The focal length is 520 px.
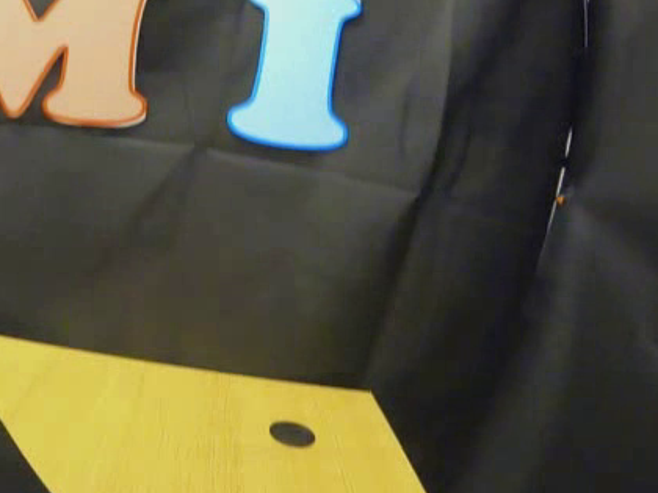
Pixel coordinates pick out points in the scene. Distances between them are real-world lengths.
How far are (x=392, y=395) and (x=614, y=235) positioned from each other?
0.47 m

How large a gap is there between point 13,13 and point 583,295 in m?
1.00

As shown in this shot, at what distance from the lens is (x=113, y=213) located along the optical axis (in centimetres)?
67.2

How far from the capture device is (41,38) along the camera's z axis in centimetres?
62.4

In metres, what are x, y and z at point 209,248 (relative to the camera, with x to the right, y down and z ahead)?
(-0.162, 0.000, 0.699)

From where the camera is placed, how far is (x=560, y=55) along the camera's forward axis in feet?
2.67

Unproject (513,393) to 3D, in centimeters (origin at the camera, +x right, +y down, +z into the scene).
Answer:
(33.1, 26.1, 82.6)

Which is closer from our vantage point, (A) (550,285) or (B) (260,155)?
(B) (260,155)

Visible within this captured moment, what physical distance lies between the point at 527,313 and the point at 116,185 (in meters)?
0.68

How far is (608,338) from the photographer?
2.332ft

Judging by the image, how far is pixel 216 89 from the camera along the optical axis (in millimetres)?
684

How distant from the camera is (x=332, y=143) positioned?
0.72 m

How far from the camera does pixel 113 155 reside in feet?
2.18

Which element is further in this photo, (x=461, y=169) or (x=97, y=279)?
(x=461, y=169)

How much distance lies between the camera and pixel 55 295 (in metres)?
0.67

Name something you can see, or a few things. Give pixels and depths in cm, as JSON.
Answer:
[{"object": "counter", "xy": [195, 449], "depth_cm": 46.9}, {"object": "black wall", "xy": [132, 215], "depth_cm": 67.7}]

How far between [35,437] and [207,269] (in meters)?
0.36
